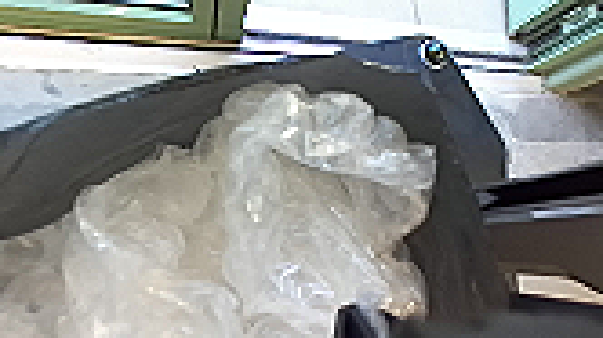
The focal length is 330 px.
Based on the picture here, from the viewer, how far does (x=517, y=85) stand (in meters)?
1.10

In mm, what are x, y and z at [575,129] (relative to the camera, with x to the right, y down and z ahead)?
(967, -141, 1160)

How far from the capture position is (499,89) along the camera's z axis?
1.07 m

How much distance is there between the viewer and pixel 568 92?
1186 millimetres

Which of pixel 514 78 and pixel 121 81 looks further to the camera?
pixel 514 78

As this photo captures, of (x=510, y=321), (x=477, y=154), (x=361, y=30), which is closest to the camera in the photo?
(x=510, y=321)

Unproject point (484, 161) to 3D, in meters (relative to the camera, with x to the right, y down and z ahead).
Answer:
(0.313, -0.012, 0.562)

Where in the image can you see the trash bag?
(306, 208)

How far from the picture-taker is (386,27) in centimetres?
97.2

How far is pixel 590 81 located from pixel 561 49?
0.15 m

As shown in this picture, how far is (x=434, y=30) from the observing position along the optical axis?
1.03 meters

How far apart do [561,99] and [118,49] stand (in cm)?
139.1

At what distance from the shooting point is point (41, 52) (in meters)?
0.65

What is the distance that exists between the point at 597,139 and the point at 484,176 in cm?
99.6

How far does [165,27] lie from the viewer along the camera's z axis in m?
0.72

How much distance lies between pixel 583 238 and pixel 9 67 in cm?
87.3

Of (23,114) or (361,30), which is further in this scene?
(361,30)

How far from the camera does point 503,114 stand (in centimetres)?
105.5
